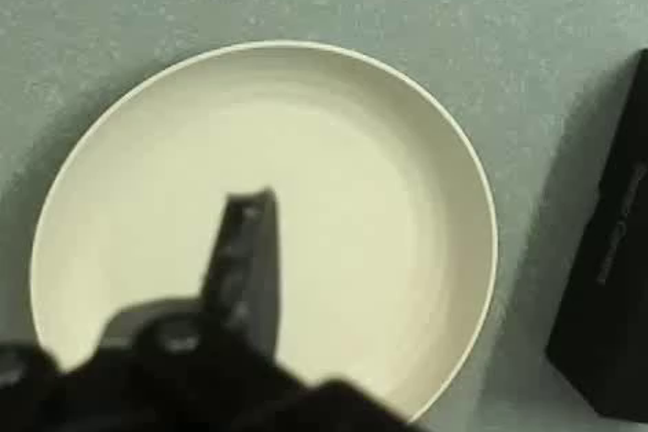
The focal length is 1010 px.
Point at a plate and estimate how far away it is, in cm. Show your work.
Position in the image: (295, 119)
Endpoints: (53, 185), (495, 250)
Span in the image = sqrt((495 - 53)**2 + (250 - 185)**2) = 447 px
Physical span ~ 24.2 cm
Depth = focal length * physical span / span in the image = 1010 * 24.2 / 447 = 54.7 cm
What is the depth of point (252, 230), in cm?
14.4
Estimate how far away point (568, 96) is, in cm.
58.8
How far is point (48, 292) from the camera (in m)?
0.515
